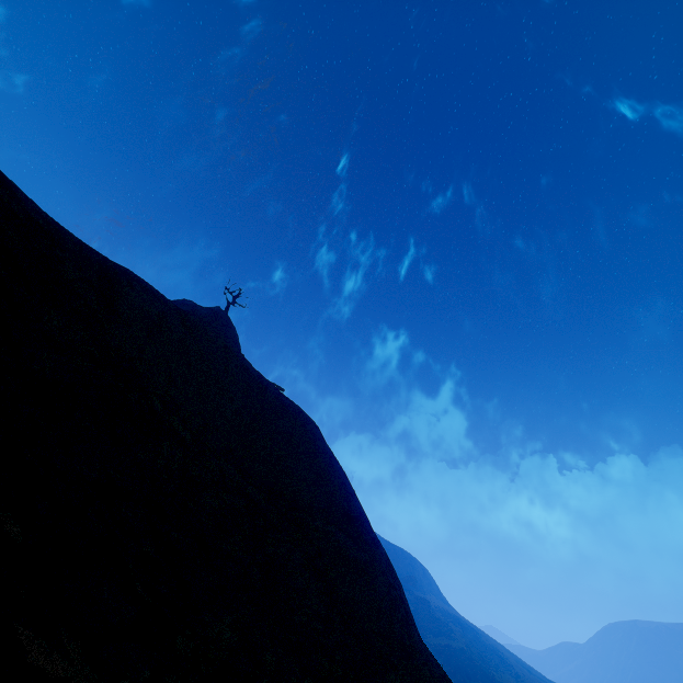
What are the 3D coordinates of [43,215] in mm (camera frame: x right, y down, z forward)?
(-6834, -2885, 8041)

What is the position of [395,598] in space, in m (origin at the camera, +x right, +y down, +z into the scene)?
(2.08, 9.99, 13.65)

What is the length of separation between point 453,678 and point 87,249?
102000mm

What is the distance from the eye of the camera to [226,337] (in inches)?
1047

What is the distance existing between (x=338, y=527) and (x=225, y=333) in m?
17.0

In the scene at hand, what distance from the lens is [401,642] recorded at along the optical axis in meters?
11.7

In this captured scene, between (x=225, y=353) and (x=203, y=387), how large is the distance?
3037 millimetres

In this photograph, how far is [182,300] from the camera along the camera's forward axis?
30734mm

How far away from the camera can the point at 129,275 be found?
11931 mm

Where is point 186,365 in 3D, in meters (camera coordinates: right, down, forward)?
(-6.09, 0.95, 13.79)

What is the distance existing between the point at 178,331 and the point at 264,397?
21.9 feet

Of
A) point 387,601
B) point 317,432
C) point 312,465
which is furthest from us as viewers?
point 317,432

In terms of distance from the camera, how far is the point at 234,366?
17189 millimetres

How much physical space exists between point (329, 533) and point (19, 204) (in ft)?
43.6

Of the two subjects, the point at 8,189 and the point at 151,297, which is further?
the point at 151,297

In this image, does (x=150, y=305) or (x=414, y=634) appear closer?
(x=150, y=305)

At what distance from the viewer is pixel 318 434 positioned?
19.8 meters

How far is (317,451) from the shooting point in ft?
61.3

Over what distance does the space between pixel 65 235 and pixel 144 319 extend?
3.56 m

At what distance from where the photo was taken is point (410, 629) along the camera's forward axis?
42.8 feet

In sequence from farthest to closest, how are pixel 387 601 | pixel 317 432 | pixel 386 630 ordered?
pixel 317 432, pixel 387 601, pixel 386 630

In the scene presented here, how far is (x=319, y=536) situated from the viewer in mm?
12825
